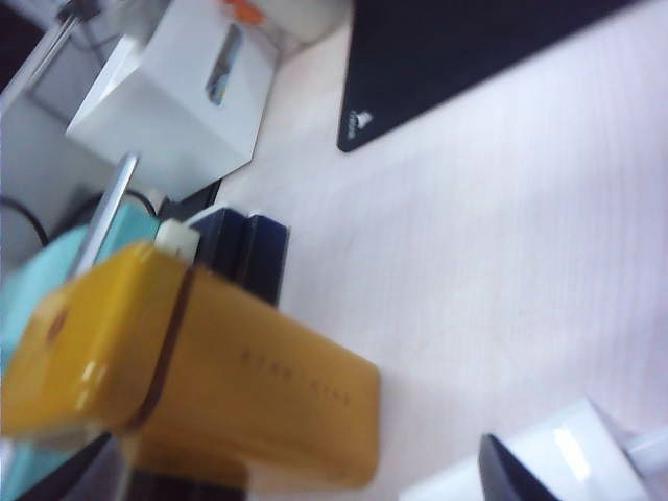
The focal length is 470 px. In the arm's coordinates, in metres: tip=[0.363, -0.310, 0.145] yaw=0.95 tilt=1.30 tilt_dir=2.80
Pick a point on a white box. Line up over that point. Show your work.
White box: pixel (147, 104)
Where the gripper would land: below the image
Offset right in the image ≈ -0.208 m
Offset up in the image ≈ 0.312 m
Image right, in the arm's axes = (cos(yaw), sin(yaw)) = (cos(0.95), sin(0.95)) = (0.582, 0.813)
Image up, in the arm's axes = (-sin(yaw), cos(yaw)) = (-0.813, 0.582)
Move = offset right × image right + offset up × image up = -0.208 × (0.582, 0.813) + 0.312 × (-0.813, 0.582) = (-0.375, 0.012) m
Target = tip + move = (0.363, -0.310) + (-0.375, 0.012) = (-0.012, -0.298) m
Length of the move = √((-0.375)² + 0.012²) = 0.375 m
Lined up before the move (within 0.02 m)? 0.375 ≥ 0.02, so no
